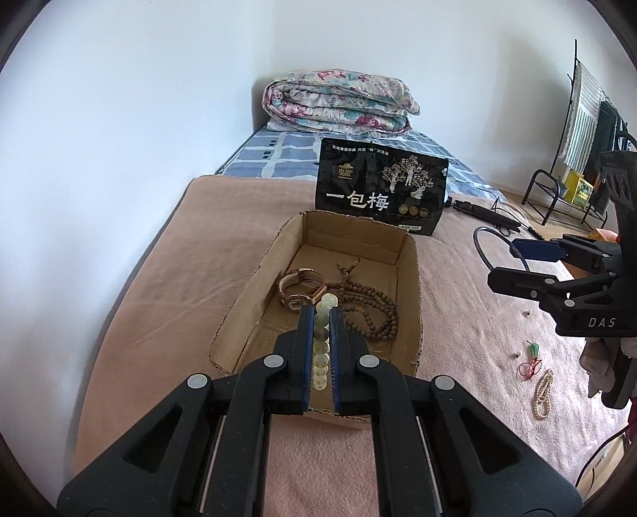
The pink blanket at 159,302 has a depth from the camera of 27.2 cm.
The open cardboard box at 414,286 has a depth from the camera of 26.3 cm.
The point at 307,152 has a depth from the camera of 80.2 cm.
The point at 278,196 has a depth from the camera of 50.3 cm.
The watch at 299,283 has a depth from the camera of 31.9 cm.
